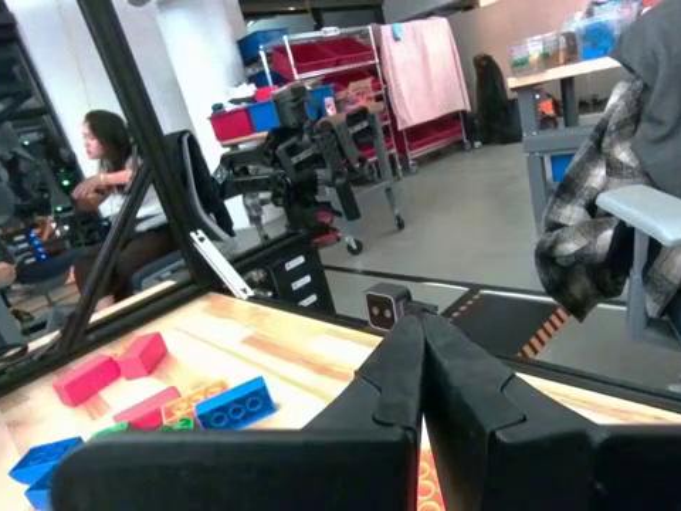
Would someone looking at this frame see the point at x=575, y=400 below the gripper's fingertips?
yes
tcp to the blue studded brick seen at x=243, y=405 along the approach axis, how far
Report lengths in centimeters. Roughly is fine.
24
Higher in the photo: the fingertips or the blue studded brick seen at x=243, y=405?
the fingertips
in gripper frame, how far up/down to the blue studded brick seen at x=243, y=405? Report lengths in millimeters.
205 down
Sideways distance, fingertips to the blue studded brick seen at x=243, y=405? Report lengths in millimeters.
128 to the left
